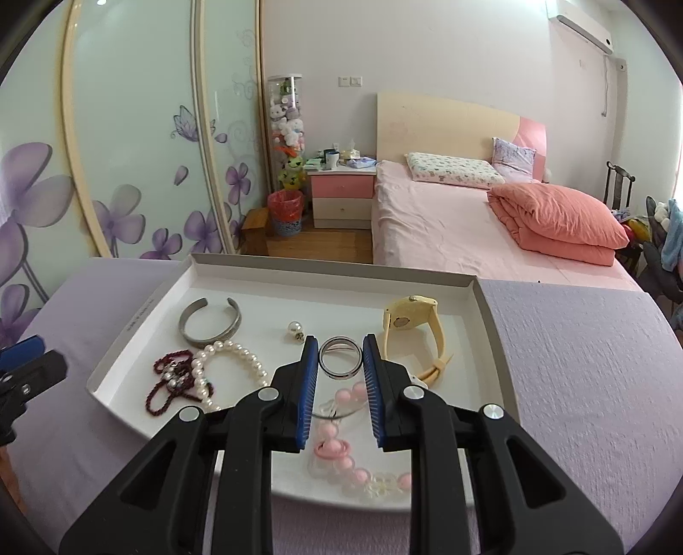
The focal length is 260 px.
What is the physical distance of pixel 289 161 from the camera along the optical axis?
1.809 metres

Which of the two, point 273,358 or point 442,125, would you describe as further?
point 442,125

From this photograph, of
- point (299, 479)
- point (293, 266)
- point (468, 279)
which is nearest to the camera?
point (299, 479)

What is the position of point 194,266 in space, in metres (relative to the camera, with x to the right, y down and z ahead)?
(-0.179, -0.014, 0.287)

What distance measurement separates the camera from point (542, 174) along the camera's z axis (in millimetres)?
1637

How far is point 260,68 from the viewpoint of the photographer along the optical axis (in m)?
1.488

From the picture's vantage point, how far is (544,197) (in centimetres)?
85.5

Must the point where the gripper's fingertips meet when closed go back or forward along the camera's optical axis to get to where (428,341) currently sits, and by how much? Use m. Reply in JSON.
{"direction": "forward", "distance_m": 0.090}

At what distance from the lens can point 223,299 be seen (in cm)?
26.4

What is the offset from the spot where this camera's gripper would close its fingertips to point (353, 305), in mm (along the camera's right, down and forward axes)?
(11, -9, 127)

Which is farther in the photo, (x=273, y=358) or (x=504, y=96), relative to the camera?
(x=504, y=96)

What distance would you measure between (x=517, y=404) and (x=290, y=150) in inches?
78.34

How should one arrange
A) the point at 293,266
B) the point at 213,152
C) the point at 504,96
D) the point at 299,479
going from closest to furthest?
the point at 299,479 → the point at 293,266 → the point at 213,152 → the point at 504,96

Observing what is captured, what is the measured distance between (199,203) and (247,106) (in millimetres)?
867

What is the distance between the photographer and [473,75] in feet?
4.554

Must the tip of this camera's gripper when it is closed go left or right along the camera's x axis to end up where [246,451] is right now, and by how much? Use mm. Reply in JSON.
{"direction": "left", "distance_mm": 25}

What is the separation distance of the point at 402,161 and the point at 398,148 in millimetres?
104

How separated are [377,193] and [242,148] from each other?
95.6 centimetres

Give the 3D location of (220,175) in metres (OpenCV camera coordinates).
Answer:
(-0.691, -0.588, 1.332)

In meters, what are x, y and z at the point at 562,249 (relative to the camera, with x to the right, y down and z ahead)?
(0.966, -0.121, 0.837)

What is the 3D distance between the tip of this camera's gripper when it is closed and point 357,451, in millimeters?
80

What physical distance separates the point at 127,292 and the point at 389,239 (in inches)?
35.84

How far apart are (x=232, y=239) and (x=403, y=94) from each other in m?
1.584

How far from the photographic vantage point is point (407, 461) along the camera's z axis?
137 mm

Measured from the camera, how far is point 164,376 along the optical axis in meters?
0.176

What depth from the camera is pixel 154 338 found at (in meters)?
0.218

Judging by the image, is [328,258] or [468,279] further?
[328,258]
